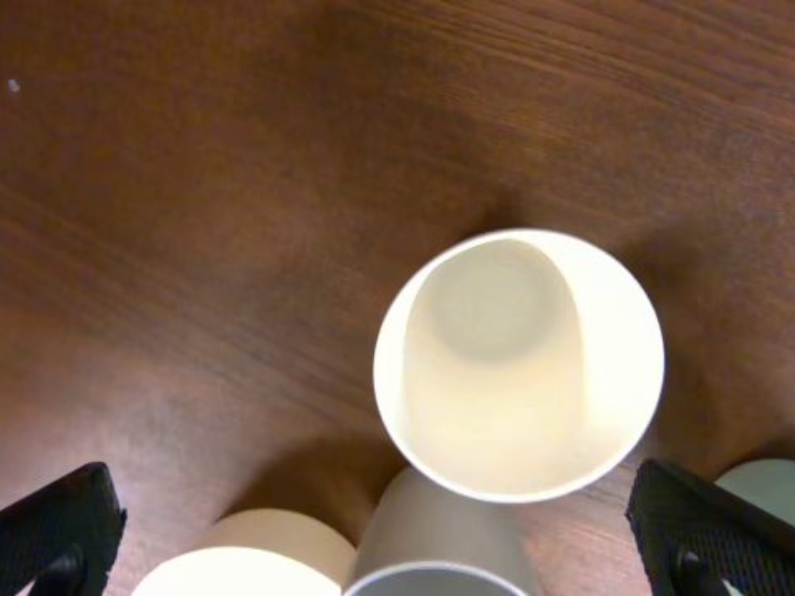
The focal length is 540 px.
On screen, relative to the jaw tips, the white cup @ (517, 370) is higher.
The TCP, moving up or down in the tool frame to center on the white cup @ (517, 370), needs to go 48 mm down.
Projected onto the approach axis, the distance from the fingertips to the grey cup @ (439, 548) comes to 45 mm.
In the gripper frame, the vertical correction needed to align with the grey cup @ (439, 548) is 70 mm down.
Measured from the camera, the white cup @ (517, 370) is 216 mm away.
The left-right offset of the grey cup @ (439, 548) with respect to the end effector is 19 mm right.
